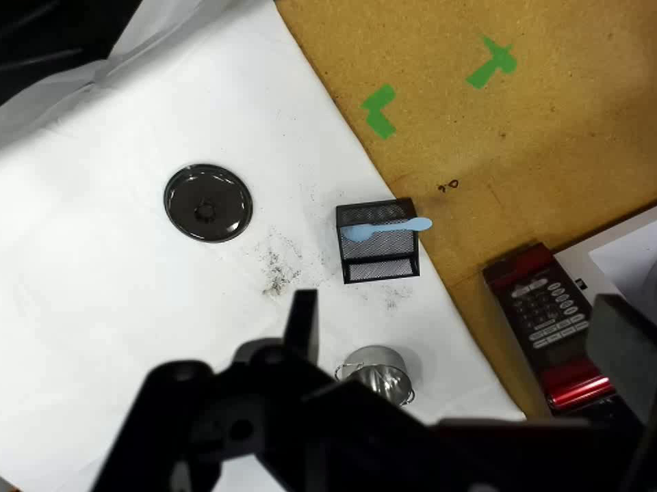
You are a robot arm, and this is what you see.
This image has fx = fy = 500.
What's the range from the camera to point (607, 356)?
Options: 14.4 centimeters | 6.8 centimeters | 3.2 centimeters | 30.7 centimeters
14.4 centimeters
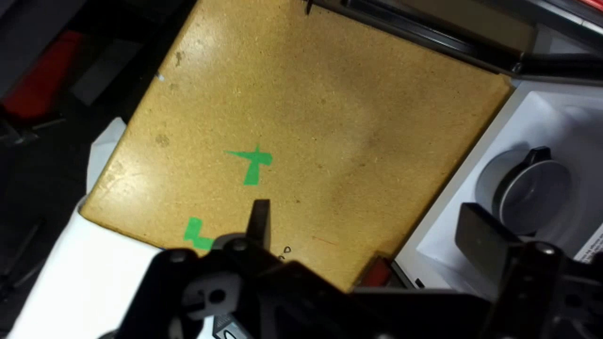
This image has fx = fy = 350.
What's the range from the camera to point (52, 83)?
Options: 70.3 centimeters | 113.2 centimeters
113.2 centimeters
